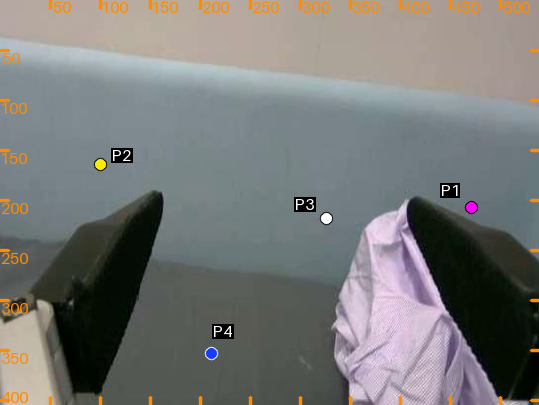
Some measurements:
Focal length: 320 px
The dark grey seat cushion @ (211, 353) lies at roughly 526 millimeters from the camera.
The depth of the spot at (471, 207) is 767 millimeters.
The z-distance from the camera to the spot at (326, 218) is 792 millimeters.
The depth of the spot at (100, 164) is 779 millimeters.
